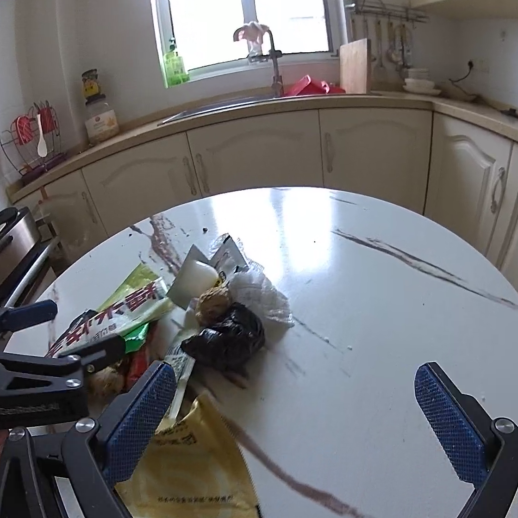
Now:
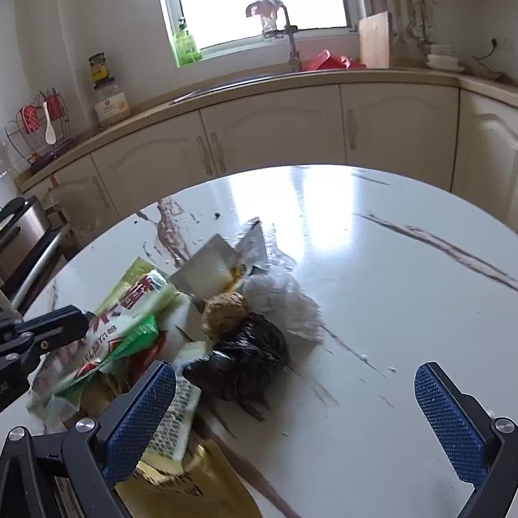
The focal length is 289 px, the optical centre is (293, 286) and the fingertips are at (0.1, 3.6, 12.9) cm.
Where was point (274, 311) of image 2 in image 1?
[253, 302]
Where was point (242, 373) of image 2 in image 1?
[229, 345]
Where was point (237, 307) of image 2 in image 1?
[224, 297]
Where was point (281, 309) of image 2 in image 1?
[258, 300]
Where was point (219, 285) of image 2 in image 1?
[209, 285]
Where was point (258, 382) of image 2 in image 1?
[240, 355]
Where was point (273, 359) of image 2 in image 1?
[252, 336]
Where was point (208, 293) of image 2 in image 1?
[200, 291]
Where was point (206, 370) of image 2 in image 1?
[200, 343]
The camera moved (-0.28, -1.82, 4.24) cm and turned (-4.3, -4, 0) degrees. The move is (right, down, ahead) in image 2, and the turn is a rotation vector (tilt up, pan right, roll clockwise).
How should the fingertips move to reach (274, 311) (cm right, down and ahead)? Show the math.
In image 1: (253, 302)
Lens distortion: small
With the camera's turn undone = (253, 302) rotated by (4.3, 4, 0) degrees = (273, 280)
Parallax in y = 280 - 311 = -31 px
Pixels from centre = 280 - 286 = -6 px
Depth = (focal length * move down - pixels from centre * move ahead) / parallax = (289 * (-1.82) - (-6) * 4.24) / (-31) = (-525.98 - (-25.44)) / (-31) = -500.54 / (-31) = 16.1 cm
Right of the camera = (x - centre x) * depth / focal length = (274 - 293) * 16.1 / 289 = -1.1 cm
Down from the camera = (y - centre y) * depth / focal length = (311 - 286) * 16.1 / 289 = 1.4 cm
Offset = (right, down, depth) - fingertips = (-1.1, 1.4, 16.1) - (0.1, 3.6, 12.9) = (-1.2, -2.2, 3.2) cm
Would the fingertips close on that exact spot? no
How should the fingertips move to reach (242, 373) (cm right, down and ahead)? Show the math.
In image 1: (229, 345)
Lens distortion: small
With the camera's turn undone = (229, 345) rotated by (4.3, 4, 0) degrees = (251, 322)
Parallax in y = 322 - 373 = -51 px
Pixels from centre = 322 - 286 = 36 px
Depth = (focal length * move down - pixels from centre * move ahead) / parallax = (289 * (-1.82) - 36 * 4.24) / (-51) = (-525.98 - 152.64) / (-51) = -678.62 / (-51) = 13.3 cm
Right of the camera ~ -2.4 cm
Down from the camera ~ 4.2 cm
Offset = (right, down, depth) - fingertips = (-2.4, 4.2, 13.3) - (0.1, 3.6, 12.9) = (-2.5, 0.6, 0.4) cm
Would the fingertips close on that exact spot? maybe
